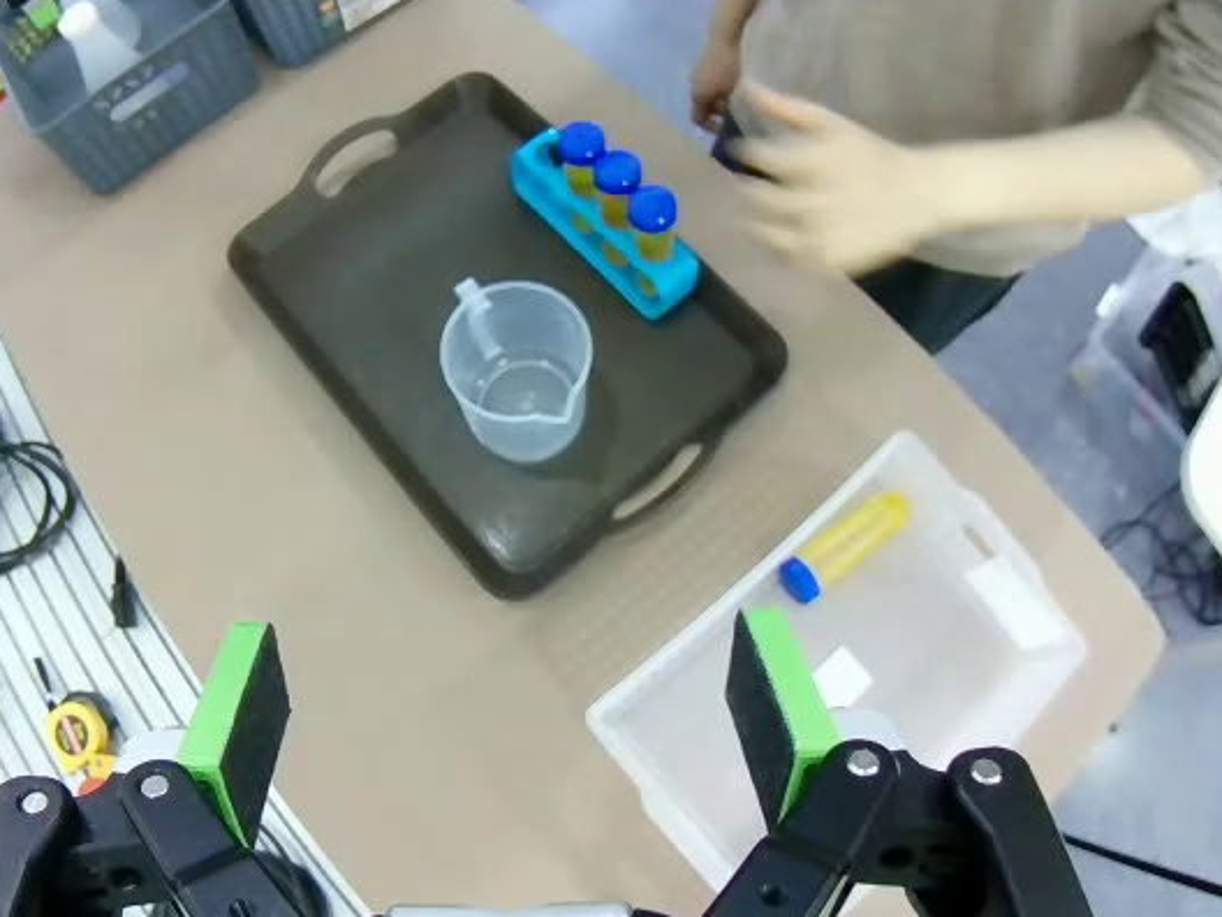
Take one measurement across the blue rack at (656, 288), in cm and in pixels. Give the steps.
Real size ≈ 17.3 cm
Edges: (526, 145), (682, 297)
Size in pixels = √((682 - 526)² + (297 - 145)²) = 218 px
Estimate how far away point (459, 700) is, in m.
0.564
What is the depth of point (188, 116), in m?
0.740
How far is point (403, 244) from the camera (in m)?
0.693
